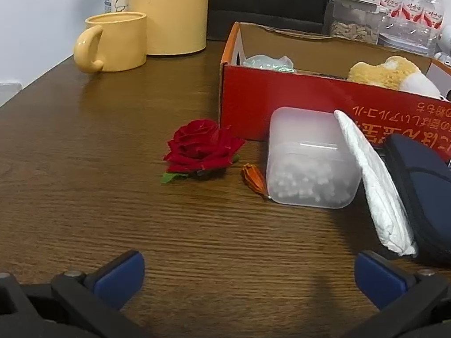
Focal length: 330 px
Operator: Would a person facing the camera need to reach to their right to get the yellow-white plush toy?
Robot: no
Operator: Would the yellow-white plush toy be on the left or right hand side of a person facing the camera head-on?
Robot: left
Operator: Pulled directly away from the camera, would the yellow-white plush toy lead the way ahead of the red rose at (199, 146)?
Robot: yes
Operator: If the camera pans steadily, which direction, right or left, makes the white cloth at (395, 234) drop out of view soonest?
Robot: left
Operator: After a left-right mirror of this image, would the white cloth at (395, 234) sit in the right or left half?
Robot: left
